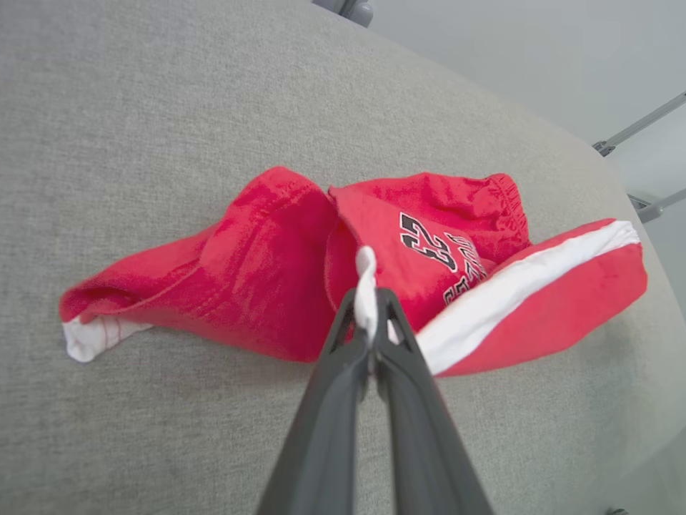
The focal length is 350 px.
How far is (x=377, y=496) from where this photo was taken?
0.180 meters

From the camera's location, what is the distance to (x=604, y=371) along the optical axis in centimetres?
32.1

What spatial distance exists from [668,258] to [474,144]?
1178 mm

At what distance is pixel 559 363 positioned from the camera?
0.289 metres

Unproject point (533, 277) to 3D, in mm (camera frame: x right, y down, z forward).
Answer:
(96, 10, 168)

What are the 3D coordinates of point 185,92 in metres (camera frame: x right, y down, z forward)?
(-0.092, -0.096, 0.217)

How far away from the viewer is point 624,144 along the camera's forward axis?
3.668ft

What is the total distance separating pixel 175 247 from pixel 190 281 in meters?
0.019

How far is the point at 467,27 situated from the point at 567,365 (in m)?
0.704

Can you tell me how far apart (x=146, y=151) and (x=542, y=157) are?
1.452 feet

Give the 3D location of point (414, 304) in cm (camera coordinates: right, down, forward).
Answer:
(2.9, 1.9, 14.0)

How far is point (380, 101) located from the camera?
0.306 meters

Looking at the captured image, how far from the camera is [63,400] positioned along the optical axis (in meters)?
0.140

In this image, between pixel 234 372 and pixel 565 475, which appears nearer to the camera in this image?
pixel 234 372

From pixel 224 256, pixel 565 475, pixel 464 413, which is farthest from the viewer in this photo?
pixel 565 475

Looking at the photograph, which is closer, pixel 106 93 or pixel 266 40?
pixel 106 93

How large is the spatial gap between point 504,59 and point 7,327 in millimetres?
948

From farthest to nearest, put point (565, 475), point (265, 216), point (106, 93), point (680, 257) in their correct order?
point (680, 257), point (565, 475), point (106, 93), point (265, 216)

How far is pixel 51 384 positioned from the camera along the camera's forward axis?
0.140 metres

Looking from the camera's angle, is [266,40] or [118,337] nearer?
[118,337]

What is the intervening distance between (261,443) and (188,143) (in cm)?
16.2

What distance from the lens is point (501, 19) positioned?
69.5 cm

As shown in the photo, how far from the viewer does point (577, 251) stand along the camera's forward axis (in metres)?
0.207
